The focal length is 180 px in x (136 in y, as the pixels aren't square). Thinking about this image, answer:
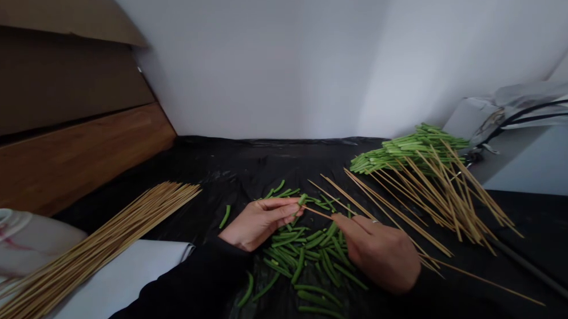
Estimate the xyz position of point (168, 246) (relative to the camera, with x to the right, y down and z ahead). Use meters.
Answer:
(-0.181, 0.182, 0.293)

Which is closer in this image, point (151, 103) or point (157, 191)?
point (157, 191)

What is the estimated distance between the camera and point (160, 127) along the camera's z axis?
61.8 cm

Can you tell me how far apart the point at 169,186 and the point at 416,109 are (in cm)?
79.4

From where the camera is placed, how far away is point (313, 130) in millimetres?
658

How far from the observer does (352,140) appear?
64.5 cm

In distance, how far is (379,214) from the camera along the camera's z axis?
0.348m

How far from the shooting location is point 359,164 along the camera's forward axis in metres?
0.472

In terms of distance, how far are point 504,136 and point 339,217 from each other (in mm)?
408

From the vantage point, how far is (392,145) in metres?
0.420

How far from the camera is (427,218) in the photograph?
33.0 centimetres

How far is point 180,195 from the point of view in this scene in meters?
0.418

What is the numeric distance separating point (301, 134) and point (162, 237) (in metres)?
0.537

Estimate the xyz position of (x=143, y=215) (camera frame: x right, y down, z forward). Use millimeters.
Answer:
(-272, 143, 361)

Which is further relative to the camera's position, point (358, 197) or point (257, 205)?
point (358, 197)

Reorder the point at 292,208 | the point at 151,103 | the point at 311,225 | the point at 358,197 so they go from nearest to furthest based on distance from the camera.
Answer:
the point at 292,208 < the point at 311,225 < the point at 358,197 < the point at 151,103

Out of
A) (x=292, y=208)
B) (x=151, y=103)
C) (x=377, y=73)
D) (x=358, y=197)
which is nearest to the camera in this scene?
(x=292, y=208)

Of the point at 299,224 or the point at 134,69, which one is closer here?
the point at 299,224

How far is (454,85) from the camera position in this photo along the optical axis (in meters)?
0.500

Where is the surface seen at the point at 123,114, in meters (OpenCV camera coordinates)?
(-0.417, -0.155, 0.482)

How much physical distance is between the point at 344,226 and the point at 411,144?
1.055 ft

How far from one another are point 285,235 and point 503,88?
0.636 metres

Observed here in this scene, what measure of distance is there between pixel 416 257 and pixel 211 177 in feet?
1.478
